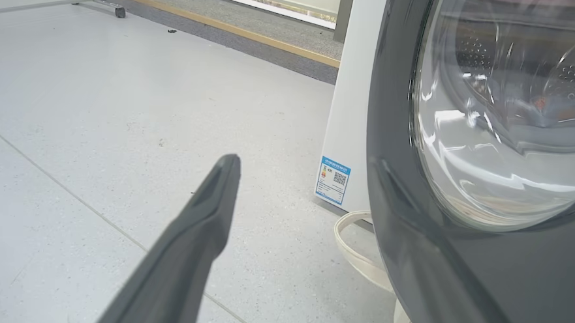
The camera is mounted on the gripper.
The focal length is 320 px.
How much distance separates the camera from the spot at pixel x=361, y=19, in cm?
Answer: Approximately 47.7 cm.
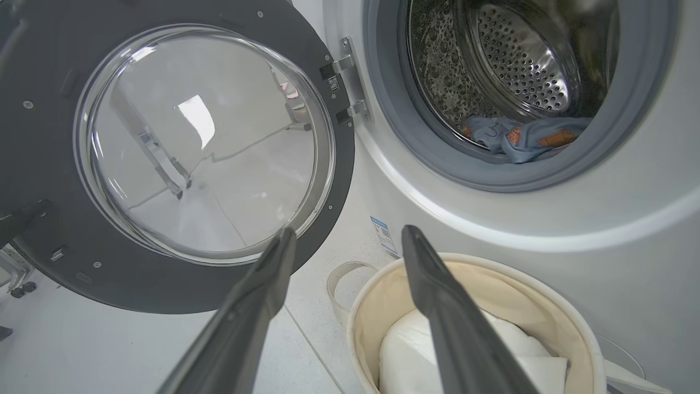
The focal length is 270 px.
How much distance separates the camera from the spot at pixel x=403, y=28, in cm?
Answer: Approximately 39.8 cm.
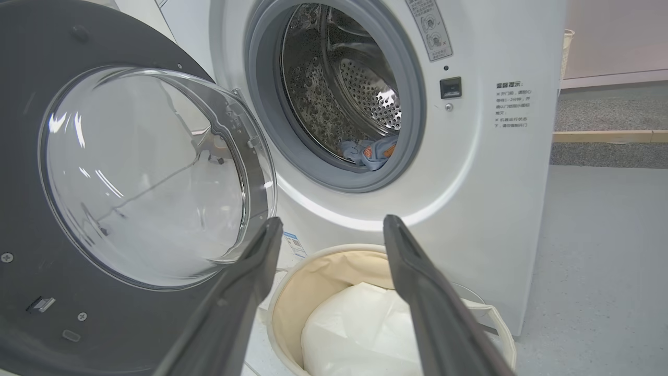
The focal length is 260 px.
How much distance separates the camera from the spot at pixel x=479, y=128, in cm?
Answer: Approximately 28.5 cm.
